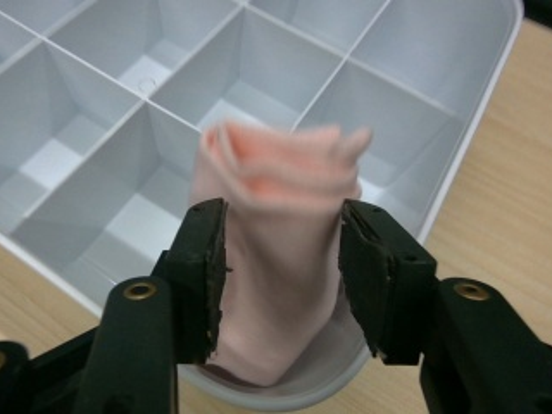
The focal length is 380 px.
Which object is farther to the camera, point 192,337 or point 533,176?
point 533,176

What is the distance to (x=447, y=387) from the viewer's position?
66 mm

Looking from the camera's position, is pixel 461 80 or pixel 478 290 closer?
pixel 478 290

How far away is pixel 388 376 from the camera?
0.603 ft

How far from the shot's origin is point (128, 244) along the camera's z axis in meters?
0.190

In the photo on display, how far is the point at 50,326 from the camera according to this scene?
169mm

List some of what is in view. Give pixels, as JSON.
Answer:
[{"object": "white divided box", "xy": [439, 173]}, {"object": "folded pink cloth", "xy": [278, 214]}]

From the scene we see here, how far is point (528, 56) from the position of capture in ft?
0.986

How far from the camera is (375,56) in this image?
0.826ft

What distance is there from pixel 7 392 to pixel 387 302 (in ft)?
0.208

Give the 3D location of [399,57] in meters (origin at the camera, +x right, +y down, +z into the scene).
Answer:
(0.080, -0.097, 0.249)

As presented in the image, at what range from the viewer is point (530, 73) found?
0.293 metres

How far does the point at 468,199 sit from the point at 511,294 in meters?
0.058

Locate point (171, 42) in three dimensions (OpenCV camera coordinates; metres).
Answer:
(-0.071, -0.111, 0.248)

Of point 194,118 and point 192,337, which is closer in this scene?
point 192,337

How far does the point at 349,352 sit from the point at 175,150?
4.91 inches

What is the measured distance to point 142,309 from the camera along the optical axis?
2.37 inches

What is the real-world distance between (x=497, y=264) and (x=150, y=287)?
0.703 feet
